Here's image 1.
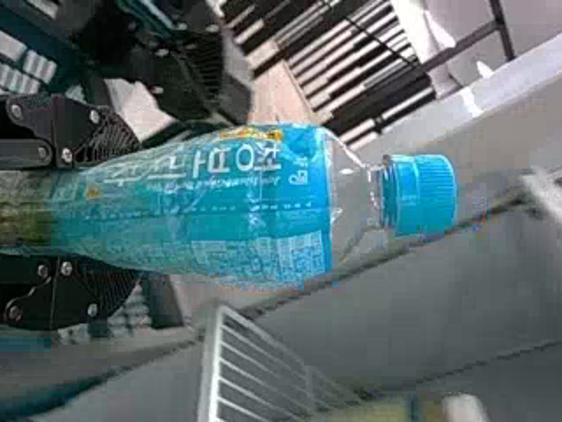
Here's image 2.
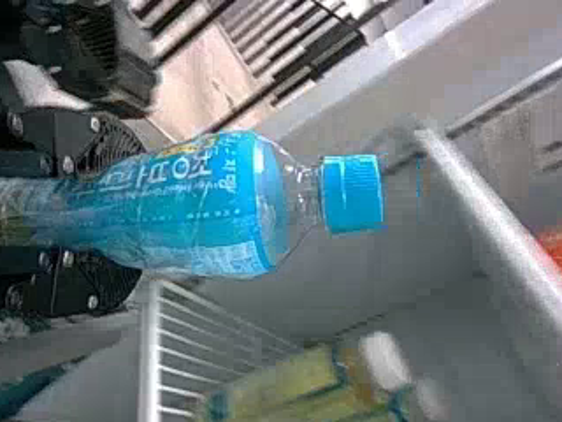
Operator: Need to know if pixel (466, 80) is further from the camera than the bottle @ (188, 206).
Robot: yes
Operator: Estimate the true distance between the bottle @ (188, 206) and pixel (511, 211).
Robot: around 43 cm
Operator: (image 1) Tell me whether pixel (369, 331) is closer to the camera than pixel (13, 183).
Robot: no
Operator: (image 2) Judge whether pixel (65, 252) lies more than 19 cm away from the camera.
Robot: no
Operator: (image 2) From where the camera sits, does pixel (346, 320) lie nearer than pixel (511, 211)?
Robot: no
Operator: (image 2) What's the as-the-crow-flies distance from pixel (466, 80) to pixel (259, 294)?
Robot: around 30 cm
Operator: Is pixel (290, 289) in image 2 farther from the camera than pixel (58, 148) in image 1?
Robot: yes
